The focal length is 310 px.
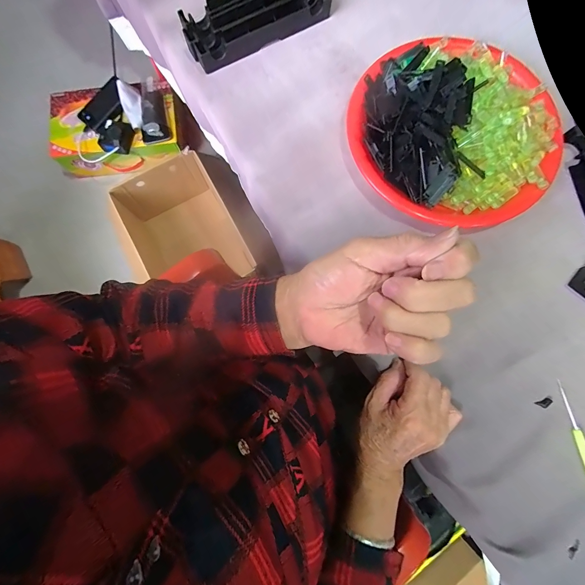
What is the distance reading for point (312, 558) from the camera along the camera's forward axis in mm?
264

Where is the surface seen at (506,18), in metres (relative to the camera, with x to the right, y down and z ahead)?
(0.343, -0.440, 0.496)

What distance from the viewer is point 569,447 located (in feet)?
1.108

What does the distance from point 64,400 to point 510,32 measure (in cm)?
75.6

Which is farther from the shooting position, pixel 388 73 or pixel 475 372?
pixel 388 73

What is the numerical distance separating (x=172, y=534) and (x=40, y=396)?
10.7 centimetres

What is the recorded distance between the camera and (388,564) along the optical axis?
29.9 centimetres

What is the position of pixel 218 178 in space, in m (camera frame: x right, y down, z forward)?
(-0.213, -0.329, 0.895)

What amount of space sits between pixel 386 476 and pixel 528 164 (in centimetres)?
39.3

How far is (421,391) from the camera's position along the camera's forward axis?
304 mm

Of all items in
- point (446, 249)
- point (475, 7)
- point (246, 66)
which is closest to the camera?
point (446, 249)

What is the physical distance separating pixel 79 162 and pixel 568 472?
1.222 m

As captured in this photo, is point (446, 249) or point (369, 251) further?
point (369, 251)

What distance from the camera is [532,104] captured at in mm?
384

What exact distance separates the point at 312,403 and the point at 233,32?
1.589 feet

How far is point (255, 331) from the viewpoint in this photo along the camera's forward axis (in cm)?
24.5

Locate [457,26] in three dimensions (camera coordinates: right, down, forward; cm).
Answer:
(25.3, -40.9, 47.5)

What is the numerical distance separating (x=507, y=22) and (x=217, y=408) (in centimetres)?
71.2

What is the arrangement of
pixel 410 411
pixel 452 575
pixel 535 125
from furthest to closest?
1. pixel 452 575
2. pixel 535 125
3. pixel 410 411

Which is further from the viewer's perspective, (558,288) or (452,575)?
(452,575)

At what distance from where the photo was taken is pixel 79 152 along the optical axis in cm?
85.2

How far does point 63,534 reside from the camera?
137 mm

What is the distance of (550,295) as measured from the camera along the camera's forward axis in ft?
1.196
